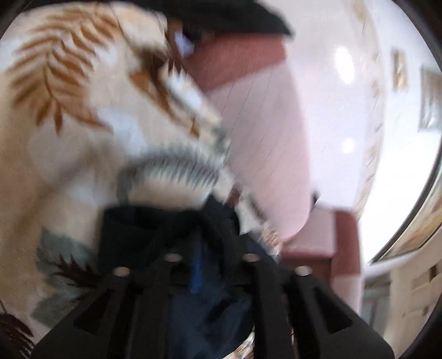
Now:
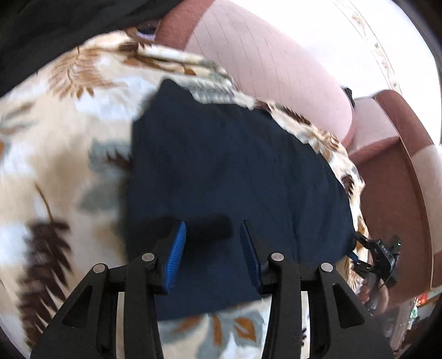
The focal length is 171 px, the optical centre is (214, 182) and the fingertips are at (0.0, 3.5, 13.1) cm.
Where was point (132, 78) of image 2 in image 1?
[125, 117]
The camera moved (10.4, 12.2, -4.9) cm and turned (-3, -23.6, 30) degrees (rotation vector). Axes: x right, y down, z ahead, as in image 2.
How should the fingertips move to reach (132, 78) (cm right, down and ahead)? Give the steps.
In image 1: (125, 117)
Lens distortion: too large to triangulate
Depth by eye ≈ 20.5 cm
Right of the camera ≈ -12.6 cm
Down from the camera ≈ -16.1 cm
Offset = (right, down, depth) - fingertips = (-12.6, -16.1, 20.5) - (0.0, 3.5, 13.1) = (-12.6, -19.6, 7.4) cm
Between the fingers? no
